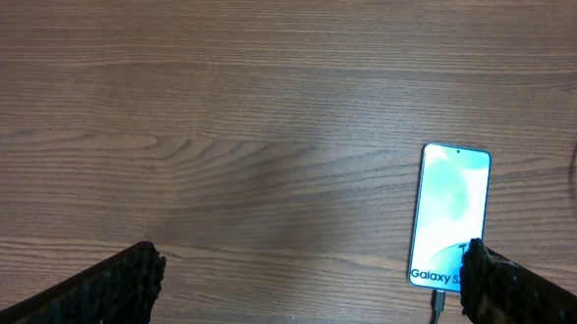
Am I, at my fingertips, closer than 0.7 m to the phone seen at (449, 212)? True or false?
true
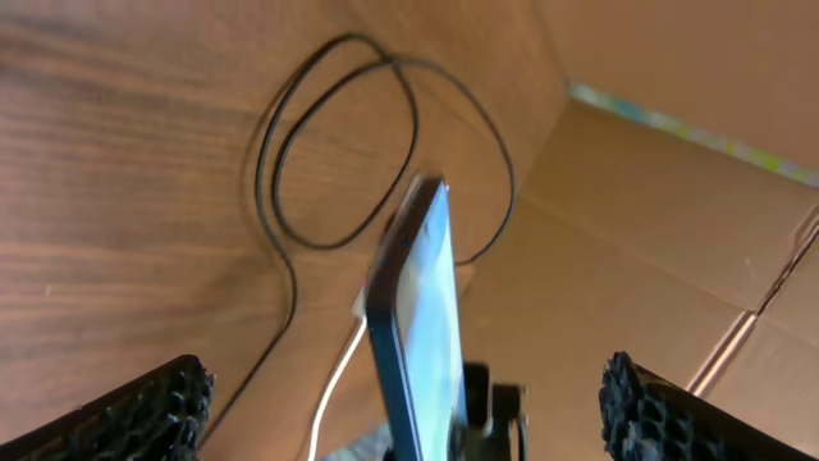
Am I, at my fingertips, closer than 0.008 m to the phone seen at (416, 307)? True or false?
false
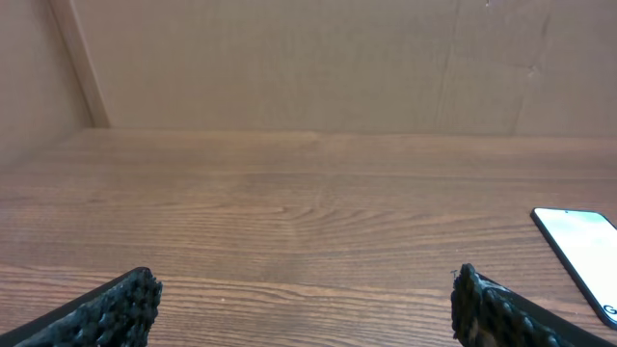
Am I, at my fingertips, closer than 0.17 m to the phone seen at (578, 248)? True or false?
false
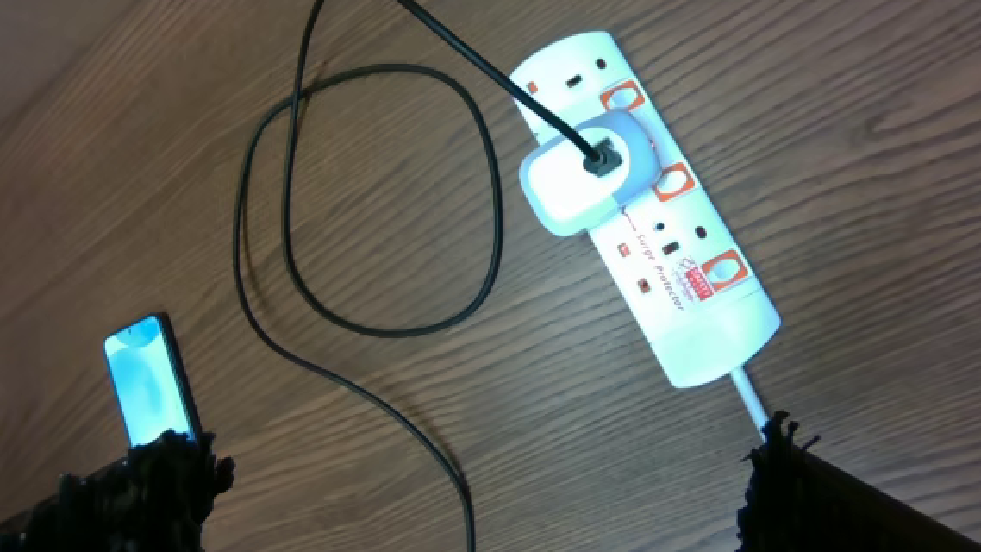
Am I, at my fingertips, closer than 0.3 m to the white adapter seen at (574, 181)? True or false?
true
